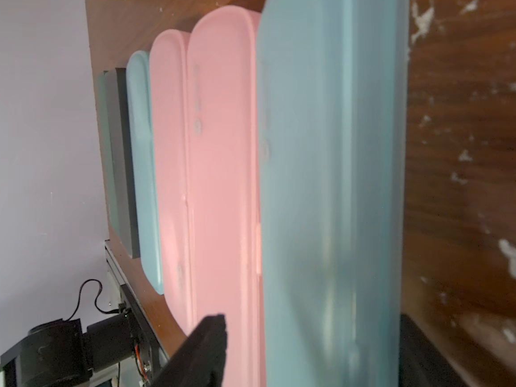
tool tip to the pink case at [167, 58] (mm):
193
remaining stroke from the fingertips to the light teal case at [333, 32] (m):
0.031
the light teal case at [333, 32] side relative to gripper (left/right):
right
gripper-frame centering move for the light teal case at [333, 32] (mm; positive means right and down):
11, -81
